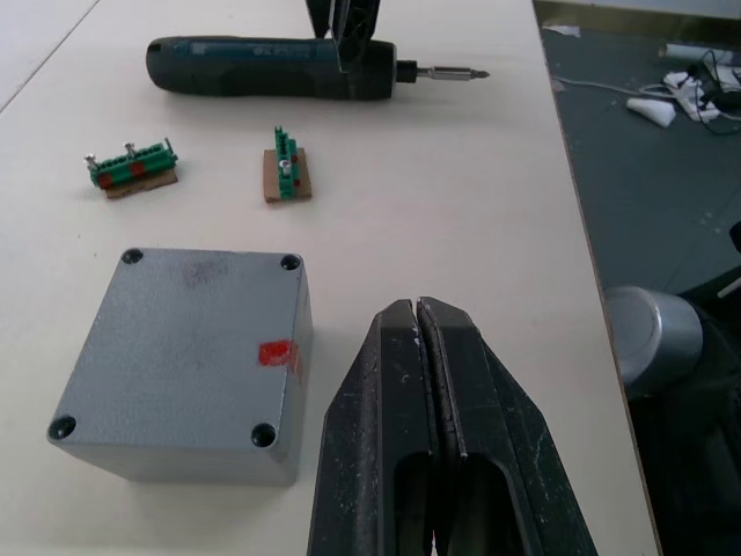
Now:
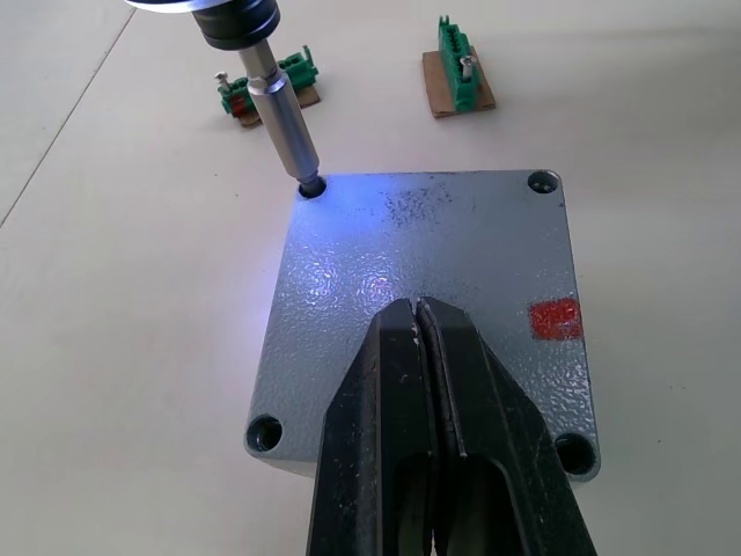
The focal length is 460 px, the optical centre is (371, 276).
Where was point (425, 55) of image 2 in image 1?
[266, 151]
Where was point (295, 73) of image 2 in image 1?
[157, 159]
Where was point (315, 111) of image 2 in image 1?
[171, 190]
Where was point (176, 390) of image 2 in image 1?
[14, 416]
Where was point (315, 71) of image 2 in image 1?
[175, 157]
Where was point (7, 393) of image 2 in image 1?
out of view
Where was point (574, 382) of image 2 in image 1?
[276, 394]
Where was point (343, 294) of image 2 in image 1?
[136, 333]
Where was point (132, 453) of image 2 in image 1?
out of view
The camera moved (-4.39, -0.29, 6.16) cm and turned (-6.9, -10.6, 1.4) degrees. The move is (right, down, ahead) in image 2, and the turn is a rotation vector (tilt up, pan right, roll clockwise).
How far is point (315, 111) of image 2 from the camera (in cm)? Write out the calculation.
Same point in image 1: (171, 190)
Lens distortion: small
Corrected for the turn = (171, 190) rotated by (6.9, 10.6, -1.4) degrees = (259, 142)
Shift in x = 259 - 315 = -56 px
Pixels from centre = 259 - 371 = -112 px
Depth = (focal length · move right - pixels from centre · move ahead) / shift = (460 · (-4.39) - (-112) · 6.16) / (-56) = (-2019.4 - (-689.92)) / (-56) = -1329.48 / (-56) = 23.7 cm
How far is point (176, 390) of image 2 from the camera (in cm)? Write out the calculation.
Same point in image 1: (14, 416)
Lens distortion: too large to triangulate
Estimated depth ≈ 16.4 cm
